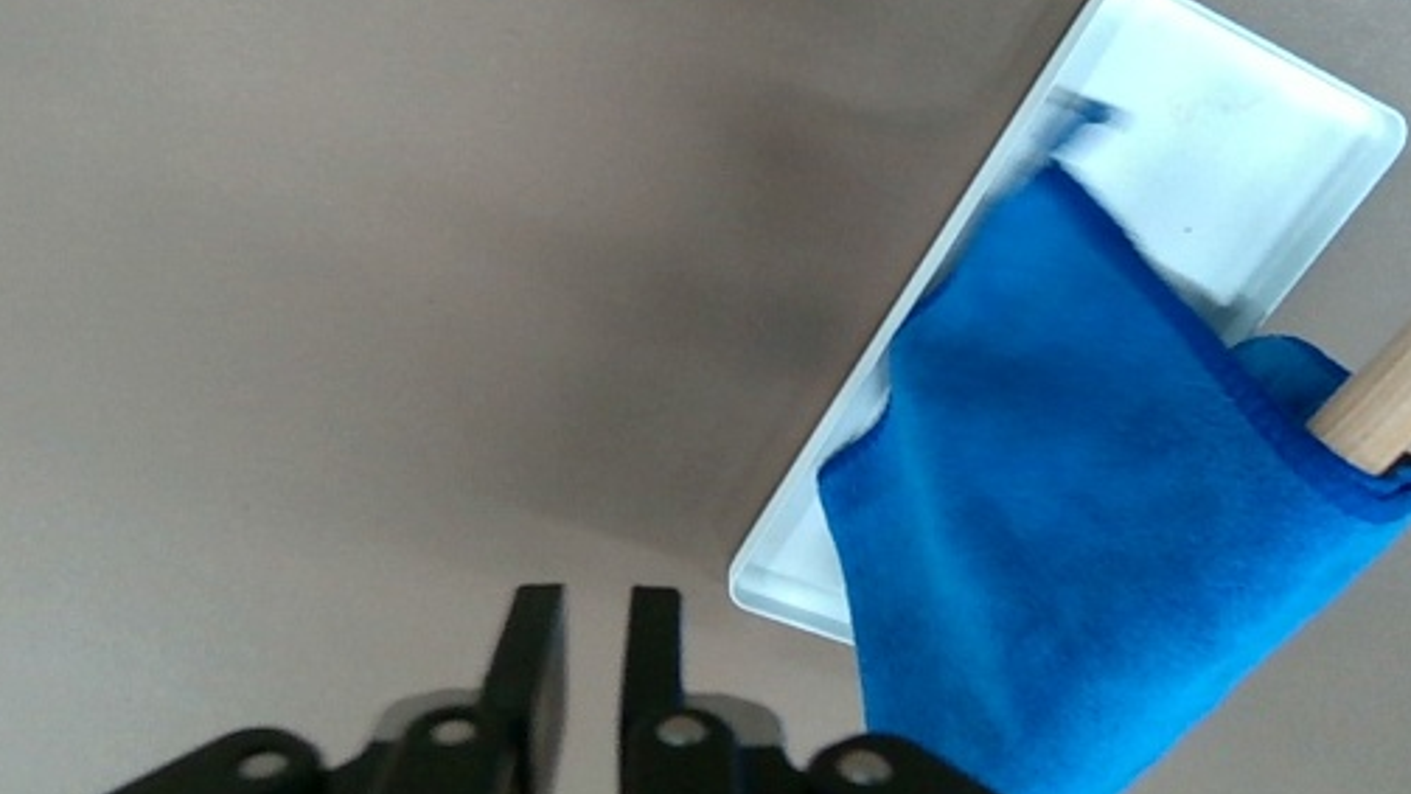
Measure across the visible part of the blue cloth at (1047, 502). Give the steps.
Physical size ≈ 12.3 cm
Edge pixels: (893, 384), (1256, 662)
Apparent size = √((1256 − 893)² + (662 − 384)²) = 457 px
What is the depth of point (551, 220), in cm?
32.6
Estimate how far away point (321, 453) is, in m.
0.360
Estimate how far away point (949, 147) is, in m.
0.320
